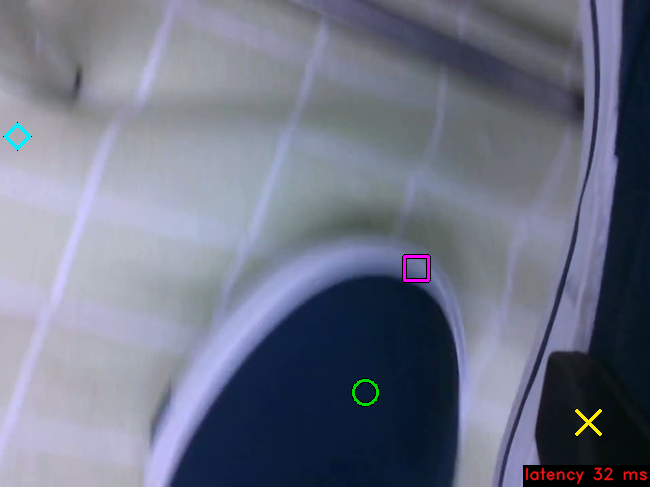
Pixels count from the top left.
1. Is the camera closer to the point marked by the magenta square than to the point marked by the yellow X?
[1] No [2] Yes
[1] No
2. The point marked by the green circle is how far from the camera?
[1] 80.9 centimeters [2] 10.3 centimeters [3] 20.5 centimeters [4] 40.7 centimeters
[3] 20.5 centimeters
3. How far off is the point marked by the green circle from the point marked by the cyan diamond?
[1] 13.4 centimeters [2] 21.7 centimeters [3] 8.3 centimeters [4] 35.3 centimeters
[1] 13.4 centimeters
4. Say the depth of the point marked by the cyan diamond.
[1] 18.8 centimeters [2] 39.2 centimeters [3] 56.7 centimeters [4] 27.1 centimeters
[1] 18.8 centimeters
